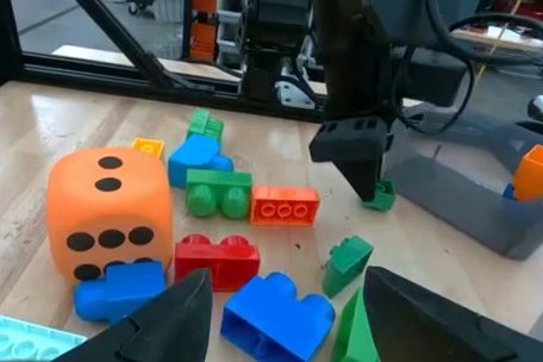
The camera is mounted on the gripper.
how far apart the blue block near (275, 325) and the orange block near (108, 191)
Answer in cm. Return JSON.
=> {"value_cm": 13.8}
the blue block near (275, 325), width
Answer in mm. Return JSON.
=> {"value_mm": 65}
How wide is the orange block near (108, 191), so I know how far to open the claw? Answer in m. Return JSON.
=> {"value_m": 0.078}
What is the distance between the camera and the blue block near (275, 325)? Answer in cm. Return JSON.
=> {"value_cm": 24.7}
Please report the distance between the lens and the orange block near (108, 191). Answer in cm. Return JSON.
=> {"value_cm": 25.0}
